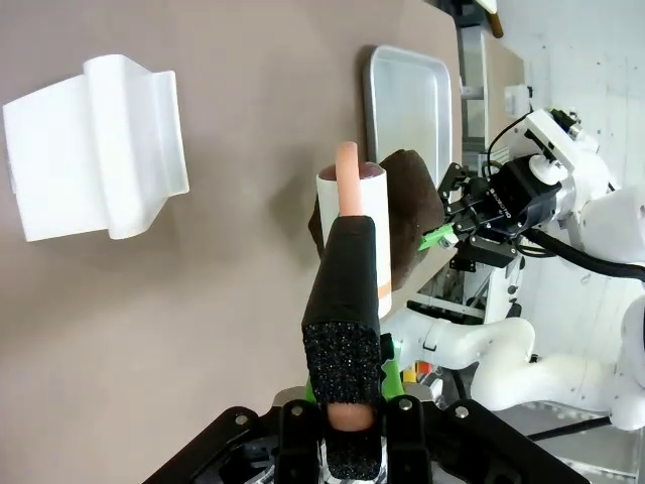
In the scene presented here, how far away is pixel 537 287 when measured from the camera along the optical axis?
3326mm

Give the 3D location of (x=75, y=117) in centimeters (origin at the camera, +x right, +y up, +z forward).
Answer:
(-15.4, 8.1, 18.2)

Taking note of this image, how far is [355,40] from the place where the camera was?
45.5 cm

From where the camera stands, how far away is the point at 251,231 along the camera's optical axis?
0.382 metres

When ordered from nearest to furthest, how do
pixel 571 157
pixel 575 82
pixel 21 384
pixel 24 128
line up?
pixel 24 128
pixel 21 384
pixel 571 157
pixel 575 82

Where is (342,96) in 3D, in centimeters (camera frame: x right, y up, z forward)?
(2.6, 19.9, 45.5)

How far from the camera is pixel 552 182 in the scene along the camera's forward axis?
0.338 meters

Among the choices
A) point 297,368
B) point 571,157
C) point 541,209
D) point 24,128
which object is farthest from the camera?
point 297,368

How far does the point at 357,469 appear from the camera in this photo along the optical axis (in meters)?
0.102

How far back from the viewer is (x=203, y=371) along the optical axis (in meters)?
0.362

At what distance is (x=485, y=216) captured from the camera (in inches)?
13.85

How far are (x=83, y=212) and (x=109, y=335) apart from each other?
12.5 cm

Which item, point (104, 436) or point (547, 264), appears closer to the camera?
point (104, 436)

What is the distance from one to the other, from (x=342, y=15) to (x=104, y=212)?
39.9cm

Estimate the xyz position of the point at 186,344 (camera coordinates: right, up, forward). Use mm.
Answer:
(-135, -97, 341)

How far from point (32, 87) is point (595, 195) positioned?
0.583m

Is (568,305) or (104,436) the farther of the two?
(568,305)

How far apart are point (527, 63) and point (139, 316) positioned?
364.8cm

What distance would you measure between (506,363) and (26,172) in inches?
32.60

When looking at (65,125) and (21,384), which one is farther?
(21,384)

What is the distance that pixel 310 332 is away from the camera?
0.091 m

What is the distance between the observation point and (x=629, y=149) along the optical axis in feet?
7.645

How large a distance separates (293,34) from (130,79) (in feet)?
0.825
